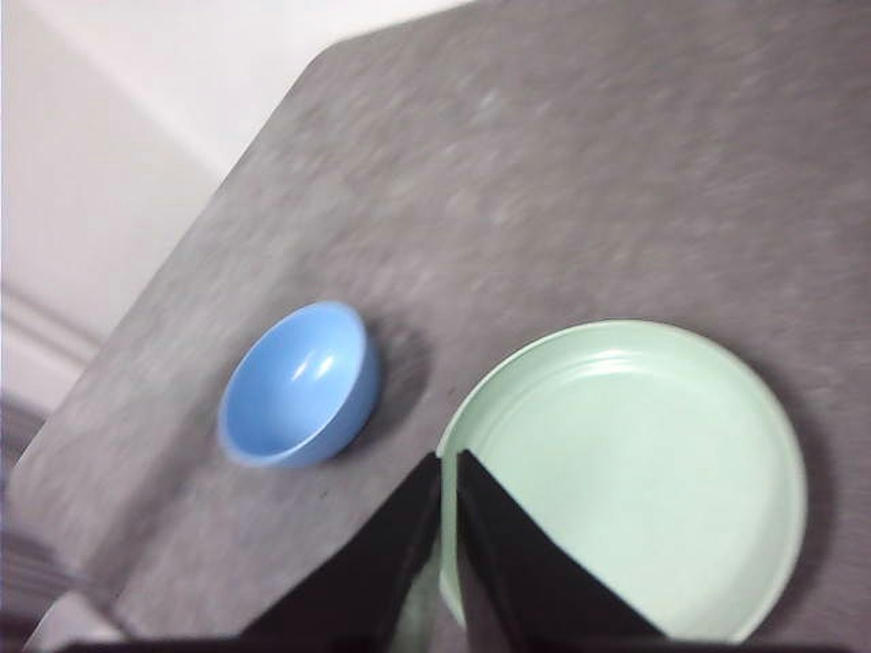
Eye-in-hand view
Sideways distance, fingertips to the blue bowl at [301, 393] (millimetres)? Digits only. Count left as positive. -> 120
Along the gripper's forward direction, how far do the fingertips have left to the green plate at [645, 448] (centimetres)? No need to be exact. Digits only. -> 19
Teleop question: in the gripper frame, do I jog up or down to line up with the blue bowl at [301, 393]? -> down
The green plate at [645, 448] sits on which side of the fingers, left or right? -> right
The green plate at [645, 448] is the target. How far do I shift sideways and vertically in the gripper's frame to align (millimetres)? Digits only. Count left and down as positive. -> [-111, 117]
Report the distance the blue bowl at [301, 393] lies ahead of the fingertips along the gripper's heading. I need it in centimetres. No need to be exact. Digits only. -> 35
